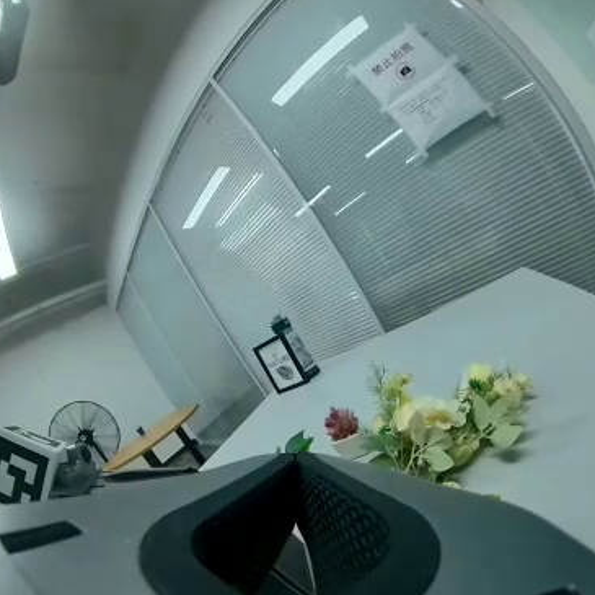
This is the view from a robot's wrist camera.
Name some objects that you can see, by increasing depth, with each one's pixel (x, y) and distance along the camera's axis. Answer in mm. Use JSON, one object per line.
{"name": "yellow flower bouquet", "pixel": [431, 437], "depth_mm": 230}
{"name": "small red potted plant", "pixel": [341, 426], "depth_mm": 359}
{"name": "black electric fan", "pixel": [88, 423], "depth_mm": 2056}

